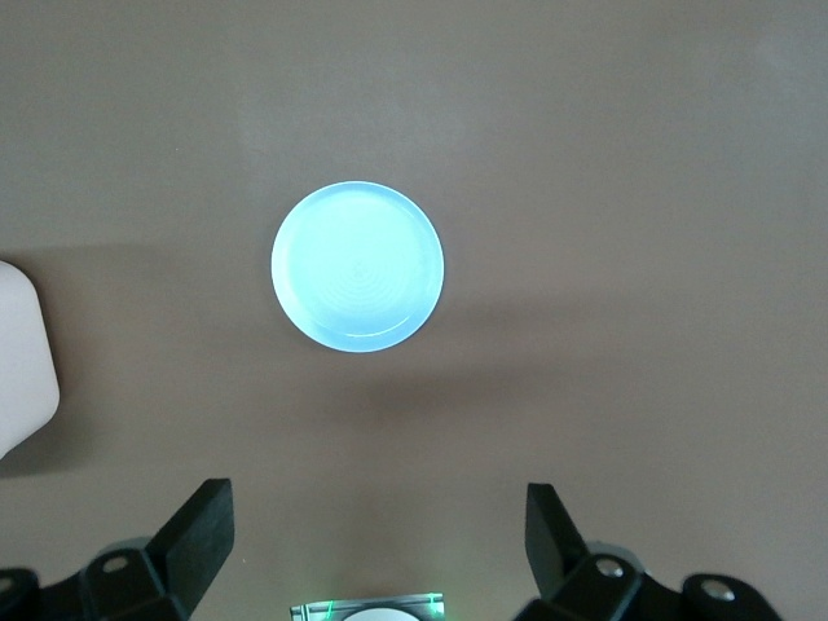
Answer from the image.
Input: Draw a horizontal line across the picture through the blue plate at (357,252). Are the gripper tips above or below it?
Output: below
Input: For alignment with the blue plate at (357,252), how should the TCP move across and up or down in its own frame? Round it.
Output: left by 5 cm / up by 8 cm
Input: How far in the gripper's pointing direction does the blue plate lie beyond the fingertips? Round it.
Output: 40 cm
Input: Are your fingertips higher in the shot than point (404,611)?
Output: yes
